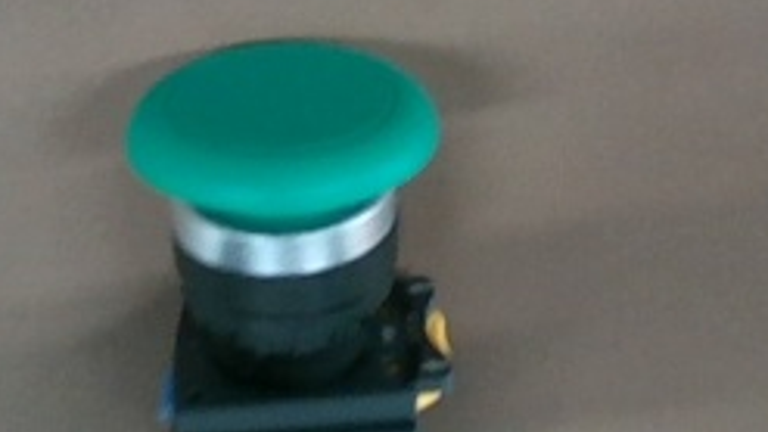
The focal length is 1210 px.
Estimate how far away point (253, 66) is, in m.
0.16
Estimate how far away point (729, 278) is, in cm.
18.9
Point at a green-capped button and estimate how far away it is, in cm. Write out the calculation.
Position in the image: (275, 138)
Edges: (129, 136), (436, 136)
Size in the image = 436 − 129 = 307 px
Real size ≈ 3.8 cm
Depth = focal length × real size ÷ size in the image = 1210 × 3.8 ÷ 307 = 15.0 cm
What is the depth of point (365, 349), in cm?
16.6
